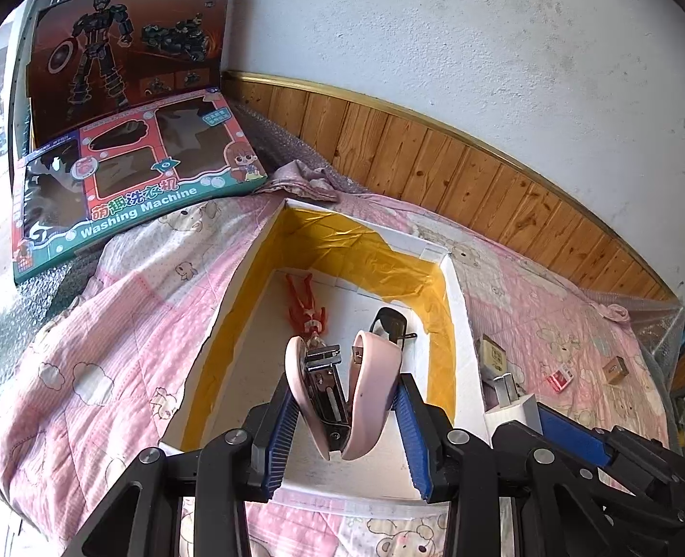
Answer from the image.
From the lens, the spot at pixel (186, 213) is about 41.1 cm away.
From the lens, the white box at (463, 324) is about 28.1 cm away.
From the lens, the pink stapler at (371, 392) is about 10.3 cm away.
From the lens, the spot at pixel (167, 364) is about 28.3 cm away.
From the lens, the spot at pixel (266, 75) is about 56.8 cm away.
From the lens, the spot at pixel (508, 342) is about 45.5 cm away.
